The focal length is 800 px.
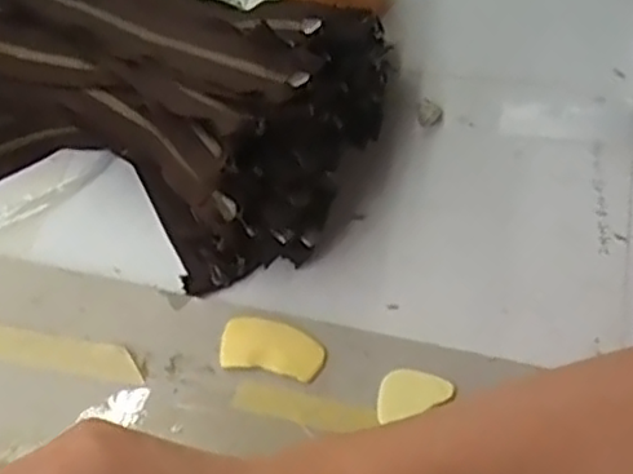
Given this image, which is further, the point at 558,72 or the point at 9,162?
the point at 558,72

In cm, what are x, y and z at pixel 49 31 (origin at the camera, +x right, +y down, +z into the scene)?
(-15.5, -11.9, 47.0)

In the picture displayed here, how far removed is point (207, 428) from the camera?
402 mm

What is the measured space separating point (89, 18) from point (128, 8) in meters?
0.023

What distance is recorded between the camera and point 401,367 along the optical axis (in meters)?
0.404

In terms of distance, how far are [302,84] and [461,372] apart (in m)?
0.162

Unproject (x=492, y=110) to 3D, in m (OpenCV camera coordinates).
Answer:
(0.103, -0.074, 0.468)

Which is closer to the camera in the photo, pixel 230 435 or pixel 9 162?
pixel 230 435

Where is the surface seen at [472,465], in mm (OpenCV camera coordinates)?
(60, 89, 310)

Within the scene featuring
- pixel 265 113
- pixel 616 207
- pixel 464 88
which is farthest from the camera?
pixel 464 88

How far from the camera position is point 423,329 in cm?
41.3

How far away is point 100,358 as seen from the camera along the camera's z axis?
0.419 m

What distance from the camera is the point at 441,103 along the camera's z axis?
475mm

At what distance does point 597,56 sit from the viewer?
1.863 feet

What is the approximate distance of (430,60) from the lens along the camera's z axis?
19.13 inches

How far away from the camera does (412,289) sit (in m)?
0.422

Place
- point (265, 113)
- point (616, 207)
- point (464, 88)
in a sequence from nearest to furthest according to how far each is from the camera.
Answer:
point (265, 113), point (616, 207), point (464, 88)

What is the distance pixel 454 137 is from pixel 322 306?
13.0 centimetres

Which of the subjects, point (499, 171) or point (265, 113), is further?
point (499, 171)

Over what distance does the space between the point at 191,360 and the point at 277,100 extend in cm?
14.1

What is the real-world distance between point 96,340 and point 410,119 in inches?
8.52

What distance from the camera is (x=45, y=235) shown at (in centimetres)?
46.2

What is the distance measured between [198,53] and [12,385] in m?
0.199
